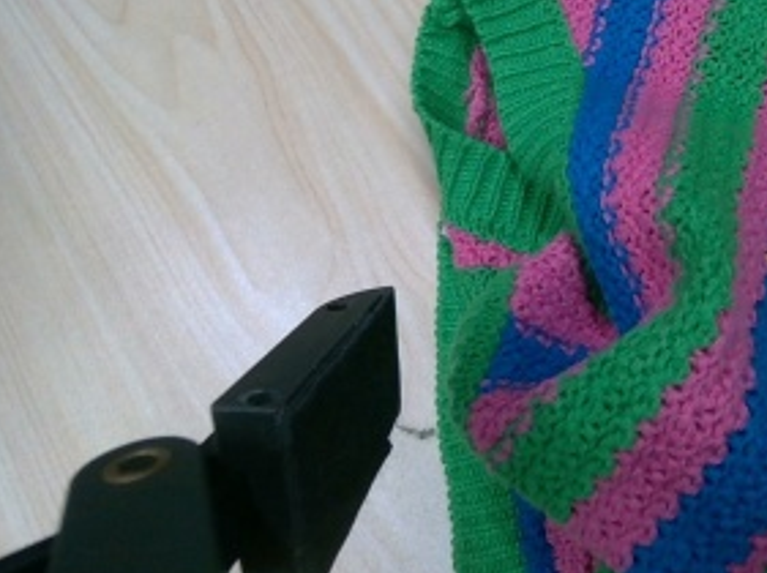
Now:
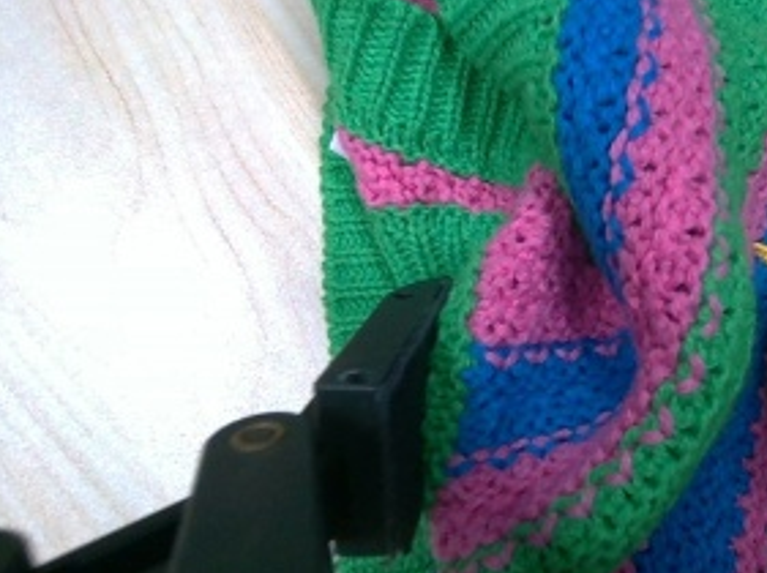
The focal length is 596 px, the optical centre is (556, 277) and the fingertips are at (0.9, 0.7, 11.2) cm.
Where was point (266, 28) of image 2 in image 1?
[408, 156]
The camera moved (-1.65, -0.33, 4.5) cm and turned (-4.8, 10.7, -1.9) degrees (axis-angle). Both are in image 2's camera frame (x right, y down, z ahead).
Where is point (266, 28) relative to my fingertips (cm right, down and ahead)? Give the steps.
Match in image 1: (408, 156)
Lens distortion: small
Corrected for the turn = (408, 156) rotated by (4.8, -10.7, 1.9) degrees = (283, 85)
Shift in y = 85 - 28 = 57 px
Pixels from centre = 85 - 277 = -192 px
Depth = (focal length * move down - pixels from centre * move ahead) / shift = (596 * (-0.33) - (-192) * 4.5) / 57 = (-196.68 - (-864)) / 57 = 667.32 / 57 = 11.7 cm
Right of the camera ~ -5.8 cm
Down from the camera ~ -5.0 cm
From the fingertips = (right, down, depth) - fingertips = (-5.8, -5.0, 11.7) - (0.9, 0.7, 11.2) = (-6.7, -5.7, 0.5) cm
Between the fingers? no
